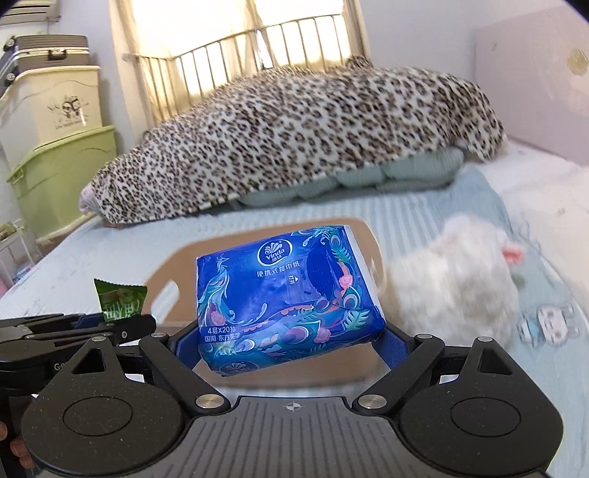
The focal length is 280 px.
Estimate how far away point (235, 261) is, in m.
0.14
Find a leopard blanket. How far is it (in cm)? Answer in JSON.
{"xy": [283, 127], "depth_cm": 67.5}
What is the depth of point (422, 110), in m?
0.57
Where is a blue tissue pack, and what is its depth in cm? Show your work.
Pixel: (293, 296)
Edge pixels: (198, 321), (369, 276)
Size in pixels = sqrt((369 - 198)**2 + (321 - 276)**2) = 177 px
Real size ~ 8.1 cm
Distance from the camera = focal length * real size / size in pixels = 280 * 8.1 / 177 = 12.8 cm
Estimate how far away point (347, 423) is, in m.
0.05
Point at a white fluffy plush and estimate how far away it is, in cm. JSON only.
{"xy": [455, 291], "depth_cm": 23.4}
